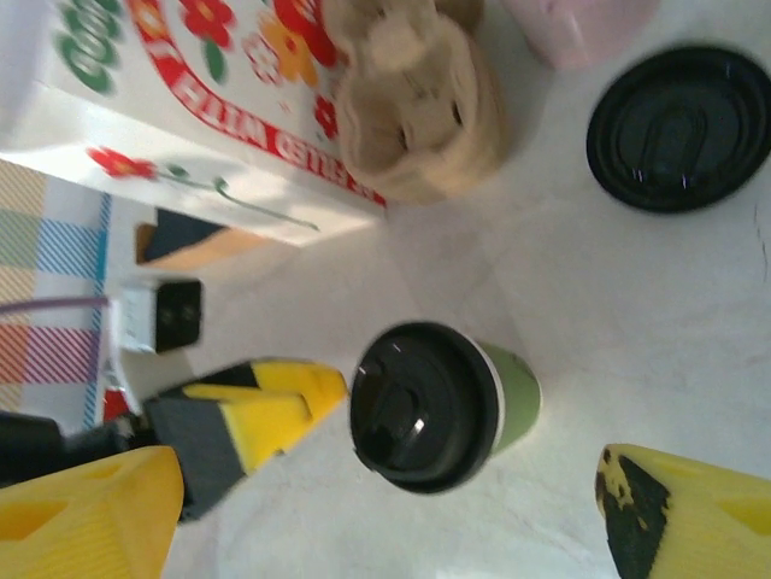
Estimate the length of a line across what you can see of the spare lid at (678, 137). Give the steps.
Physical size: about 8.8 cm
Edges: (678, 47), (678, 212)
Size in pixels = 212 - 47 = 165 px
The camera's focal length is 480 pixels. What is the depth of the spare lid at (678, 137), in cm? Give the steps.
Depth = focal length * physical size / size in pixels = 480 * 8.8 / 165 = 25.6 cm
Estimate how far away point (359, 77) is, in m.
0.34
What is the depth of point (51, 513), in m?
0.07
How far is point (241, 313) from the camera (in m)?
0.53
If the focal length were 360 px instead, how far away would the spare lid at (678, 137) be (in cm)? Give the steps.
Depth = focal length * physical size / size in pixels = 360 * 8.8 / 165 = 19.2 cm
